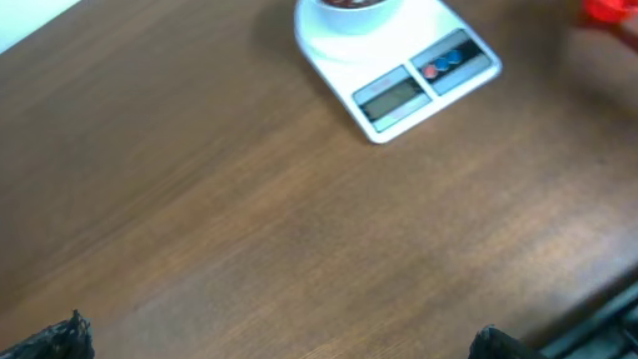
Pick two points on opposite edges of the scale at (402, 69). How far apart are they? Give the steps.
Actual span ≈ 15.6 cm
Edge pixels: (329, 86), (439, 0)
Apparent span = √((439 - 329)² + (86 - 0)²) = 140 px
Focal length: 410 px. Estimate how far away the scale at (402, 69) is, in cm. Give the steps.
Depth = focal length × actual span / apparent span = 410 × 15.6 / 140 = 45.7 cm
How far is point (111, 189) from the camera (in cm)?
48.7
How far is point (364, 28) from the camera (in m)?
0.421
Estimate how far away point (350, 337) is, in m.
0.365
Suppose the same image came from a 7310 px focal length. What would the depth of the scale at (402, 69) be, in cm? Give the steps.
Depth = focal length × actual span / apparent span = 7310 × 15.6 / 140 = 814.5 cm
